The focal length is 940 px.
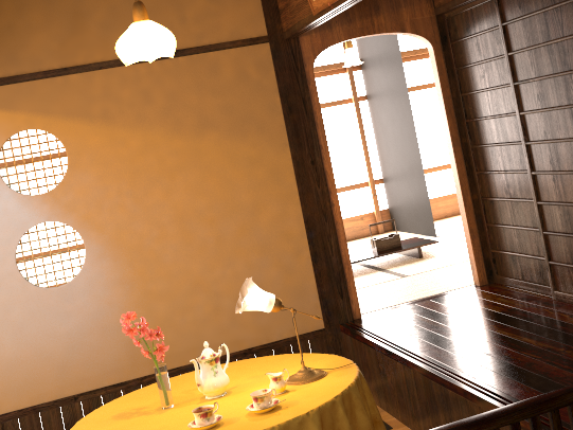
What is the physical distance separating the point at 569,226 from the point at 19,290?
342cm

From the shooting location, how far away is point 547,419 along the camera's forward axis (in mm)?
3909

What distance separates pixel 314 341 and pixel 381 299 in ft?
2.73

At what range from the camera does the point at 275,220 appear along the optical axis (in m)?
6.47

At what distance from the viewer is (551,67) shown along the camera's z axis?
5332 millimetres

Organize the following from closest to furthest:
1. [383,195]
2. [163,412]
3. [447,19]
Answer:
[163,412]
[447,19]
[383,195]

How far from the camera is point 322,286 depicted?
6.55 m

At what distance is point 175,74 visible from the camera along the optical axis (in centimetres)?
627

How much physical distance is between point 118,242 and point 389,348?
6.24 feet

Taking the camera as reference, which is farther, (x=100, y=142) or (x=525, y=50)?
(x=100, y=142)

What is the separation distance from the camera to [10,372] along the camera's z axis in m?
6.12

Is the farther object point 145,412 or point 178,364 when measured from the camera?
point 178,364

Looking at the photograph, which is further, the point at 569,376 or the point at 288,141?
the point at 288,141

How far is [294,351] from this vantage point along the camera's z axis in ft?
21.4

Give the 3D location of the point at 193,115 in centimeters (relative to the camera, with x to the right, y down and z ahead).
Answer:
(-62, -66, 631)

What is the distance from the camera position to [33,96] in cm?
607

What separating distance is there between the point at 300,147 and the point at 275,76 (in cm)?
52

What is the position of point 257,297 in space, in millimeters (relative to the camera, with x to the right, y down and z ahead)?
(-159, 465, 5494)

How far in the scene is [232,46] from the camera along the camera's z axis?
634cm

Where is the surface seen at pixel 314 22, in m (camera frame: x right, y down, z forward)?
(0.17, -1.18, 5.71)

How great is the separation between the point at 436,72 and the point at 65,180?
2689 millimetres

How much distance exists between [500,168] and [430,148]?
944 cm

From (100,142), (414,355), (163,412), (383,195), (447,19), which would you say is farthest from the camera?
(383,195)
